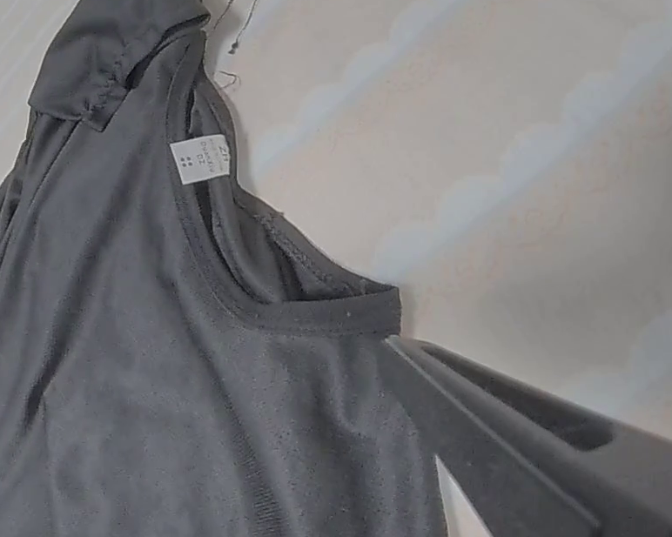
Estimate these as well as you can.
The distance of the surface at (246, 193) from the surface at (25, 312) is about 7.2 inches.
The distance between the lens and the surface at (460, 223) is 6.8 inches.
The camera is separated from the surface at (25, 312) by 10.2 inches.
